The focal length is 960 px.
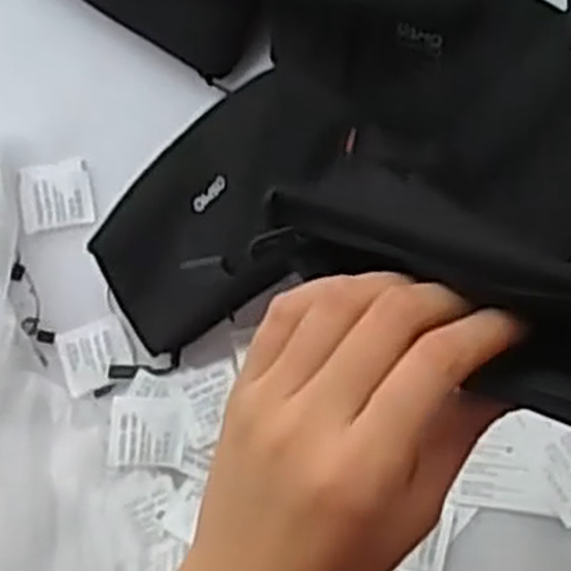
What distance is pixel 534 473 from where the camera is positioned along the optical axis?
1.755 feet

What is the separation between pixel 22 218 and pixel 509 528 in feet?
1.12

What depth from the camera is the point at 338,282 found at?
0.936 ft

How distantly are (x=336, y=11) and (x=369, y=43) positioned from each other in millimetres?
25

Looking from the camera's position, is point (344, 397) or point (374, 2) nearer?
point (344, 397)

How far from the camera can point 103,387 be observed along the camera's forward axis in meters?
0.60

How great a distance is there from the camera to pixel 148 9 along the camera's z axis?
0.60m

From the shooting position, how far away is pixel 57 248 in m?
0.62

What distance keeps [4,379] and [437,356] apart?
1.227 feet

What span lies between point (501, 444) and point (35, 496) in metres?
0.25

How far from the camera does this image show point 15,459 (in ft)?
1.80

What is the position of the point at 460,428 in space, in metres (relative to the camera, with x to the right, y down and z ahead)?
(0.055, 0.045, 0.298)

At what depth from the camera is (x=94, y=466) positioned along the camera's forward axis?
56.3 cm

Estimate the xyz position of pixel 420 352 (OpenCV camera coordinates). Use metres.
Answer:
(0.038, 0.019, 0.269)

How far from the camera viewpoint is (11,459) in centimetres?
54.9

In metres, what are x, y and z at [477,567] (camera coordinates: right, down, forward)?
(0.109, 0.161, 0.538)

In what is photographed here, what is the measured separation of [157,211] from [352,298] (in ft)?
0.97

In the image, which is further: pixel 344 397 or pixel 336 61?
pixel 336 61

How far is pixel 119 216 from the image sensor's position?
571mm

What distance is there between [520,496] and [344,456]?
30.5cm
